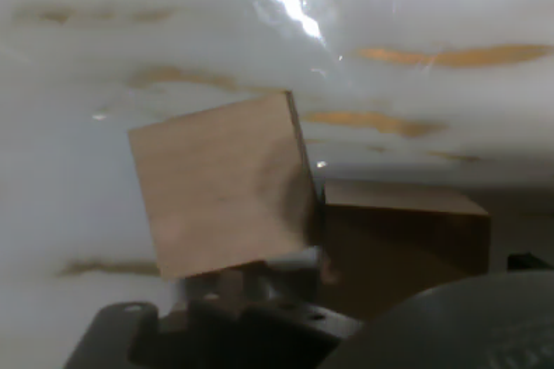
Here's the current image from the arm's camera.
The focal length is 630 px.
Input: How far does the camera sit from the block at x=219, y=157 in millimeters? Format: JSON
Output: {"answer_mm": 192}
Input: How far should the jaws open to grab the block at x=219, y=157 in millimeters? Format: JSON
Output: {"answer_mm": 52}
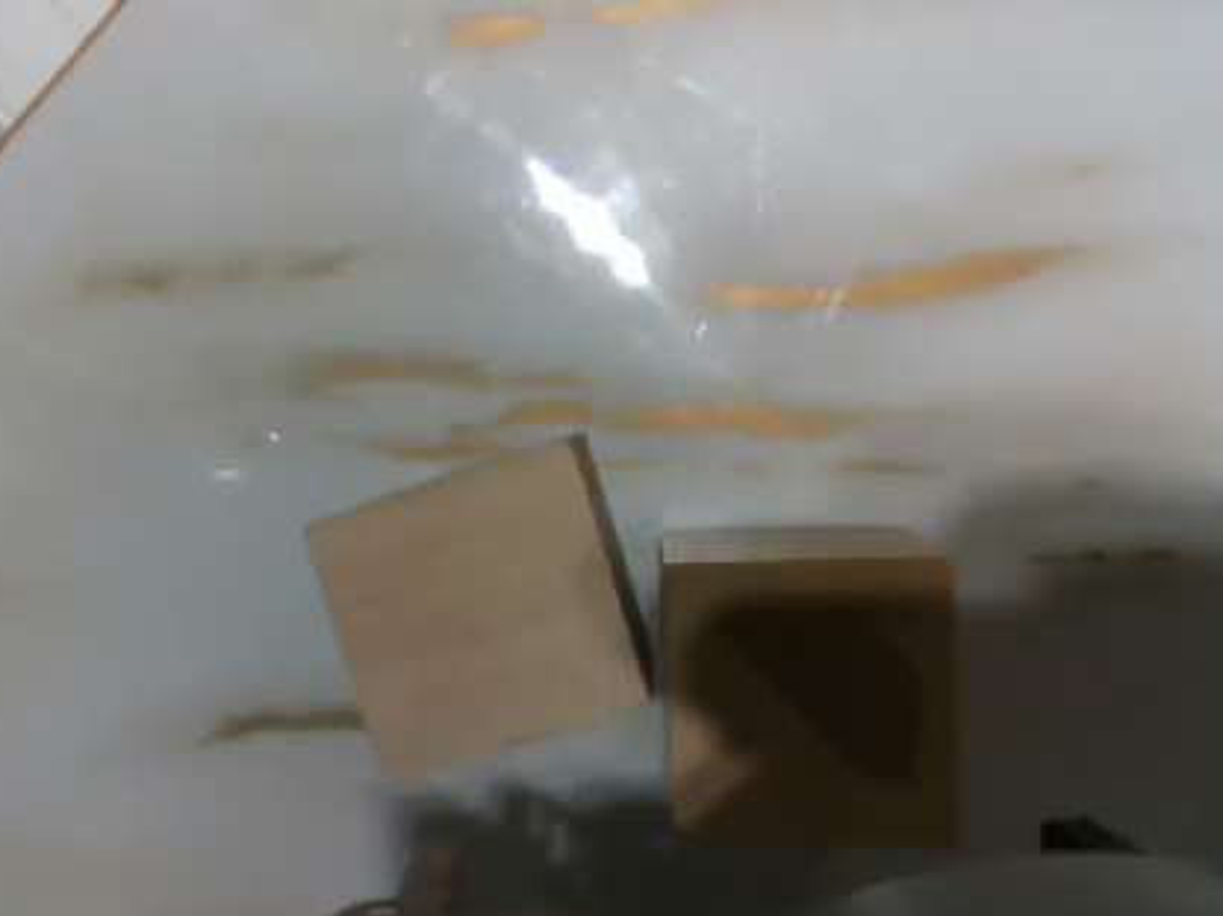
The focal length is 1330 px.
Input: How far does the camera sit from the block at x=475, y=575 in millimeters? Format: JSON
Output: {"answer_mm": 231}
